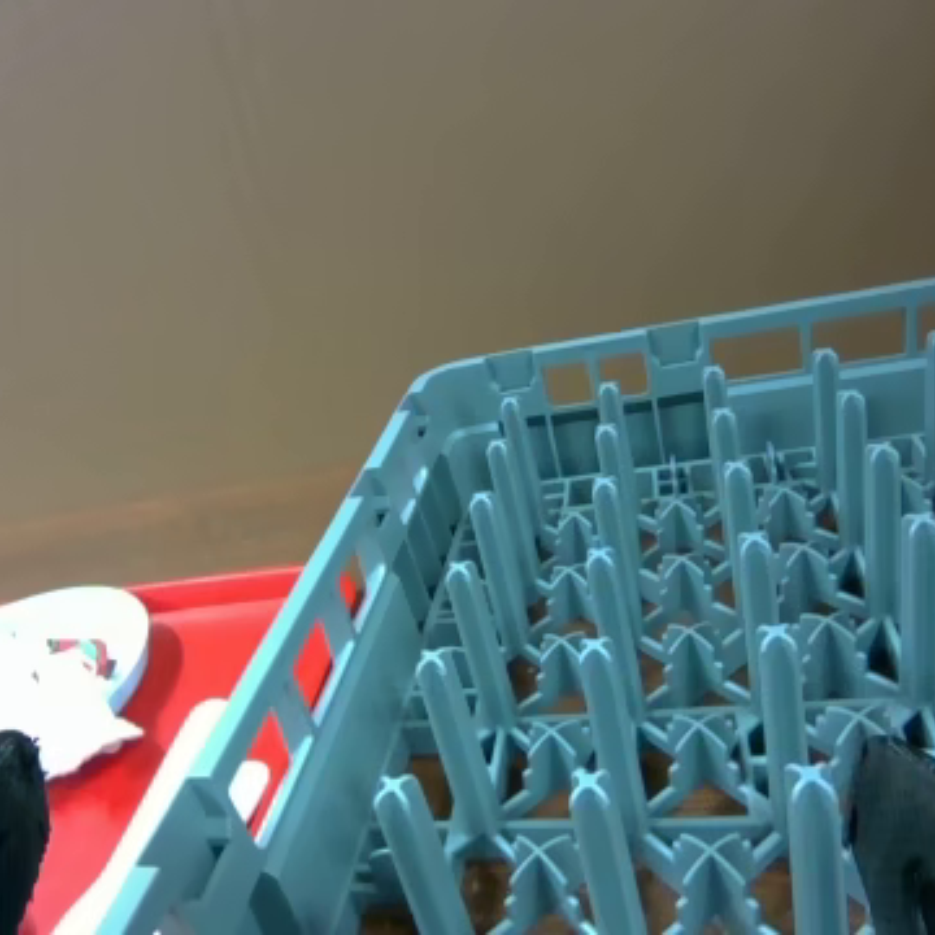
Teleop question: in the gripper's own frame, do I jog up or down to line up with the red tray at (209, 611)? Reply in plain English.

It's down in the gripper's frame.

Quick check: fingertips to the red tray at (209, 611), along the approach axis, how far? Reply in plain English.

Approx. 0.355 m.

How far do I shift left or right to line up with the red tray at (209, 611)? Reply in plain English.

Looks like 0.146 m to the left.

